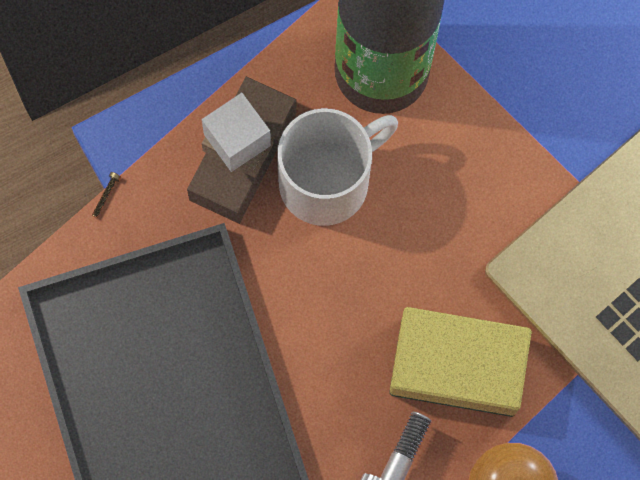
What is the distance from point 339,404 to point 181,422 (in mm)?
139

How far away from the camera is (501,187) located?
5.405 ft

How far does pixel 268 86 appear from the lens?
5.346ft

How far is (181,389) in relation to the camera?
5.227 feet

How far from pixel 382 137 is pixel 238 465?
318 millimetres

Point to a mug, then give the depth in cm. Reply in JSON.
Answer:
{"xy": [328, 164], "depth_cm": 164.7}

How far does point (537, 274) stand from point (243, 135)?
0.962 ft

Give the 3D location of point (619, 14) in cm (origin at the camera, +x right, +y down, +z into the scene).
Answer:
(28.0, -21.0, 169.3)

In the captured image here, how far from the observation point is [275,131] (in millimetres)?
1618

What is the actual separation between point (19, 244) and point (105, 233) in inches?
26.53

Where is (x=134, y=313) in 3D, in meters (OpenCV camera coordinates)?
(-0.165, 0.065, 1.610)

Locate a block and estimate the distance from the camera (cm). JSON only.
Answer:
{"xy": [236, 132], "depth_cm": 154.8}

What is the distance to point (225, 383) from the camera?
1.595 metres

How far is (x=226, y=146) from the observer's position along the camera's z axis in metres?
1.545

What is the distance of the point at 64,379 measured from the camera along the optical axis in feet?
5.230

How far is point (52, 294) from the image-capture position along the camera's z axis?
5.294ft
